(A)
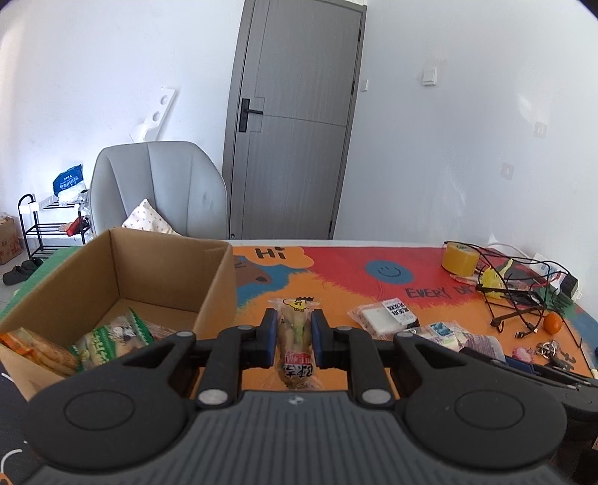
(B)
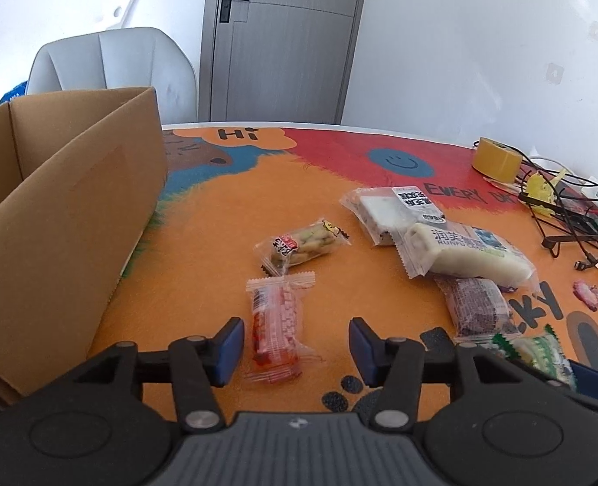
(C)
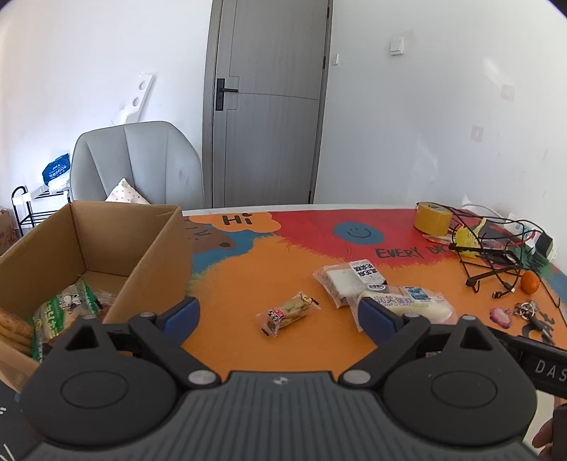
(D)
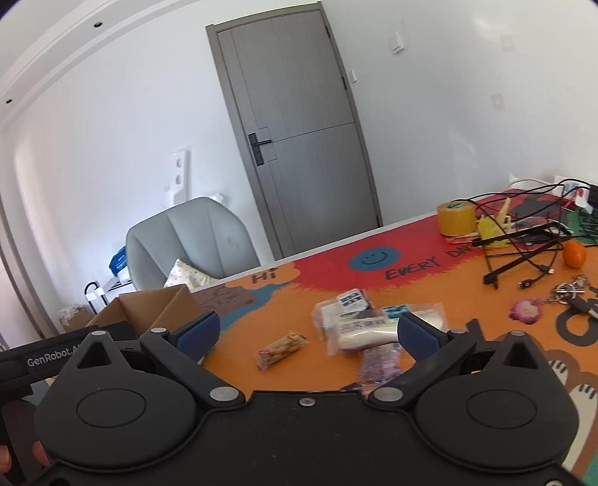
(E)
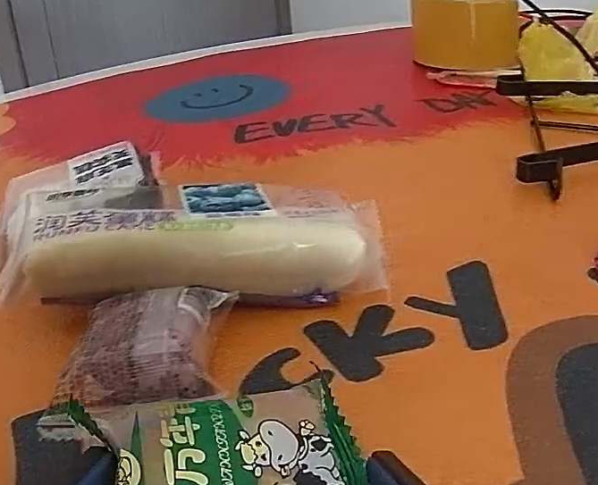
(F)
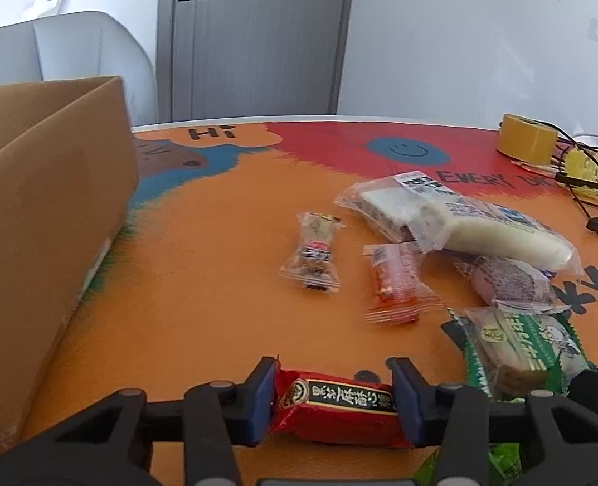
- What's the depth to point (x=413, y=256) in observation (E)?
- The range from the camera to point (x=413, y=256) in observation (E) is 0.25 m.
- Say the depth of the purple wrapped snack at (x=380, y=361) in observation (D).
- The camera is separated from the purple wrapped snack at (x=380, y=361) in observation (D) by 0.24 m.
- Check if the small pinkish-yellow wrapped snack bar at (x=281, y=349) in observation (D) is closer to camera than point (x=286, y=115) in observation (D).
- Yes.
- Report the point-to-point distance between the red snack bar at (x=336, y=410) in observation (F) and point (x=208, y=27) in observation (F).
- Between the red snack bar at (x=336, y=410) in observation (F) and point (x=208, y=27) in observation (F), the distance is 1.81 m.
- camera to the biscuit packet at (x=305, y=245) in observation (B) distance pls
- The biscuit packet at (x=305, y=245) in observation (B) lies at roughly 0.21 m from the camera.
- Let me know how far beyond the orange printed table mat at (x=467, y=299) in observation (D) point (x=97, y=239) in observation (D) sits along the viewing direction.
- From the viewpoint, point (x=97, y=239) in observation (D) is farther than the orange printed table mat at (x=467, y=299) in observation (D) by approximately 1.47 m.
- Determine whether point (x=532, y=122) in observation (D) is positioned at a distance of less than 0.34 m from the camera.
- No.
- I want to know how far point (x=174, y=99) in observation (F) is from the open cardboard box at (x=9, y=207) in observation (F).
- Point (x=174, y=99) in observation (F) and the open cardboard box at (x=9, y=207) in observation (F) are 1.77 m apart.
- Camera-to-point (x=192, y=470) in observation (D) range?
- The camera is separated from point (x=192, y=470) in observation (D) by 0.03 m.
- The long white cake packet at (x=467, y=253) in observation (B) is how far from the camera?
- In camera coordinates, the long white cake packet at (x=467, y=253) in observation (B) has a depth of 0.19 m.
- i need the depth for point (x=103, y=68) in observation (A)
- In camera coordinates, point (x=103, y=68) in observation (A) has a depth of 1.20 m.
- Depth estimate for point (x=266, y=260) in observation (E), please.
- Point (x=266, y=260) in observation (E) sits 0.21 m from the camera.
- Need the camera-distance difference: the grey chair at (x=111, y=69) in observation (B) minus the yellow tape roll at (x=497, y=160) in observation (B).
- How much farther the grey chair at (x=111, y=69) in observation (B) is than the yellow tape roll at (x=497, y=160) in observation (B) from the camera: 0.23 m.
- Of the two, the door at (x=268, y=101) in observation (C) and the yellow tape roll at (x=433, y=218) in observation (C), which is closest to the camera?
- Of the door at (x=268, y=101) in observation (C) and the yellow tape roll at (x=433, y=218) in observation (C), the lower depth value goes to the yellow tape roll.
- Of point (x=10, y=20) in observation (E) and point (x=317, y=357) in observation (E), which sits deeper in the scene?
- Depth comparison of point (x=10, y=20) in observation (E) and point (x=317, y=357) in observation (E): the farther is point (x=10, y=20) in observation (E).
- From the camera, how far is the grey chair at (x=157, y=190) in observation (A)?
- The image puts the grey chair at (x=157, y=190) in observation (A) at a depth of 0.80 m.
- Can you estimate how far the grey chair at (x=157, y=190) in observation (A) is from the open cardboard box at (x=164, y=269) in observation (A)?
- As the crow flies, the open cardboard box at (x=164, y=269) in observation (A) to the grey chair at (x=157, y=190) in observation (A) is 0.64 m.
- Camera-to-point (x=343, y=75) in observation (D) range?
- The z-distance from the camera to point (x=343, y=75) in observation (D) is 1.70 m.
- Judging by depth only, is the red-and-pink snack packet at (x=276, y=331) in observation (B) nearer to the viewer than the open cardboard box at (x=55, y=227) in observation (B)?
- No.
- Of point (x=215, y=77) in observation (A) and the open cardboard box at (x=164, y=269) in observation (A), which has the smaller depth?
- Between point (x=215, y=77) in observation (A) and the open cardboard box at (x=164, y=269) in observation (A), the one more in the foreground is the open cardboard box at (x=164, y=269) in observation (A).
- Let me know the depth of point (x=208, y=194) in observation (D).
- Point (x=208, y=194) in observation (D) has a depth from the camera of 1.83 m.
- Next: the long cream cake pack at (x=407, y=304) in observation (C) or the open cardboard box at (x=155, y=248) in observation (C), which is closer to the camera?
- Out of the long cream cake pack at (x=407, y=304) in observation (C) and the open cardboard box at (x=155, y=248) in observation (C), closest to the camera is the open cardboard box.
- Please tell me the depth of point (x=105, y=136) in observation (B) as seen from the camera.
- Point (x=105, y=136) in observation (B) is at a depth of 0.13 m.
